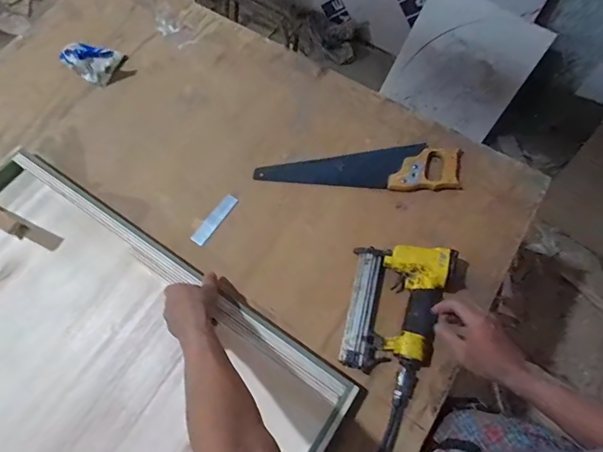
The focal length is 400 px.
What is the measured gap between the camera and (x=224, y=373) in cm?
45.7

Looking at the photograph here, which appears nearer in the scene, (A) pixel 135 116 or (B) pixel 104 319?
(B) pixel 104 319

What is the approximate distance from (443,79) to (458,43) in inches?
6.14

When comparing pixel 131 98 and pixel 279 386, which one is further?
pixel 131 98

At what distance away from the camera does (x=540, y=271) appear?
148.5 centimetres

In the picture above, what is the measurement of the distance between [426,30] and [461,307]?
1511mm

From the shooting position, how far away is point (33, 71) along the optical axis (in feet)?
3.098

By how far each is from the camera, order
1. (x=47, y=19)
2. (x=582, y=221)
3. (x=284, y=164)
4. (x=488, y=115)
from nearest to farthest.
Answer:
1. (x=284, y=164)
2. (x=47, y=19)
3. (x=582, y=221)
4. (x=488, y=115)

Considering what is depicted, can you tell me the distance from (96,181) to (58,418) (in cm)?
44.7

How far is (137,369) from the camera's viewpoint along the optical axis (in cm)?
67.1

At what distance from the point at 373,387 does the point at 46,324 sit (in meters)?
0.588

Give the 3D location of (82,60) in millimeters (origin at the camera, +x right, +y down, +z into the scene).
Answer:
(-469, -356, 859)

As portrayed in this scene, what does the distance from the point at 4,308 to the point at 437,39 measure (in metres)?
1.688

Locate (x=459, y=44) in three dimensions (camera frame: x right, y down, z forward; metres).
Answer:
(0.635, -0.733, 1.614)

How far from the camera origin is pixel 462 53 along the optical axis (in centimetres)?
162.6

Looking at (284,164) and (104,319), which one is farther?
(284,164)

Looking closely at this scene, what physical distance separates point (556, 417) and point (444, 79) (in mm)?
1534

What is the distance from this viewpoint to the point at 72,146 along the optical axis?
0.866 meters

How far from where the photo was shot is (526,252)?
1535 millimetres

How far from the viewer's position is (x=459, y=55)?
1643 mm

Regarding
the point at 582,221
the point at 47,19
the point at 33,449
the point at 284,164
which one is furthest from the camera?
the point at 582,221

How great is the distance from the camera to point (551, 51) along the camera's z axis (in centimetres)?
157.5

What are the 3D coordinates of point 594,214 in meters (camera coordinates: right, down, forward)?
(1.094, -0.043, 1.495)
